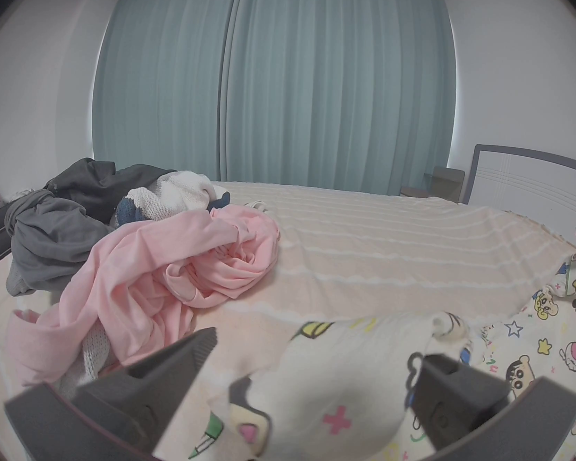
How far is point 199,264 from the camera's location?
6.01 inches

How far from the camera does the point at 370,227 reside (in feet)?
1.41

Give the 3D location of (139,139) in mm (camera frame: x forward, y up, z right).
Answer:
(1208, 815, -1303)

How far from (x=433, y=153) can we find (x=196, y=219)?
1.69m

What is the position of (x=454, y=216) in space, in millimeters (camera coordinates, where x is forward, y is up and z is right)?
(520, 60, 625)

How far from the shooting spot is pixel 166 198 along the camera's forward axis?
0.712ft

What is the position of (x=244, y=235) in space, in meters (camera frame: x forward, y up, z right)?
(0.200, -0.005, -0.049)

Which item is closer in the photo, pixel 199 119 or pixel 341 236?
pixel 341 236

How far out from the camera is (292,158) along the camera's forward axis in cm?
118.6

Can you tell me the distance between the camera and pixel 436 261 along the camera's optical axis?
0.28 m

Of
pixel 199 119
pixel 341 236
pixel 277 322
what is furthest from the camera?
pixel 199 119

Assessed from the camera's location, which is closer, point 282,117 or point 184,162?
point 282,117

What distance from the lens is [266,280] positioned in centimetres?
22.0

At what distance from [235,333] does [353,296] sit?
0.14 meters

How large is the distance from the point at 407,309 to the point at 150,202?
1.085 feet

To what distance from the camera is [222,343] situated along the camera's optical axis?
0.13 meters

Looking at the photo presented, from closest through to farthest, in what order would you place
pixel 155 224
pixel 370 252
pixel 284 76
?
pixel 155 224
pixel 370 252
pixel 284 76

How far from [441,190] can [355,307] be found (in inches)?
57.18

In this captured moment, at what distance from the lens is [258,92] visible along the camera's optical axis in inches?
40.66

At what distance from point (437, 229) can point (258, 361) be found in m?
0.61

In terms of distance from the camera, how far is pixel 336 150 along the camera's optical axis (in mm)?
1141

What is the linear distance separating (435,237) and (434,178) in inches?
44.15
